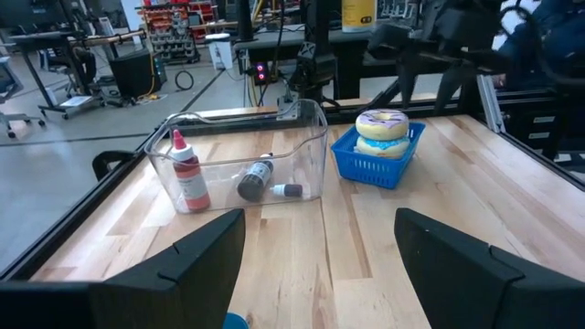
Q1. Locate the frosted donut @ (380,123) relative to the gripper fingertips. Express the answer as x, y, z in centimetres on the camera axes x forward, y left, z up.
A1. (33.5, -11.8, 8.4)

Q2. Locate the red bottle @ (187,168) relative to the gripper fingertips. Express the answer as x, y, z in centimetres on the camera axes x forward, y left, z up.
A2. (29.2, 15.6, 1.7)

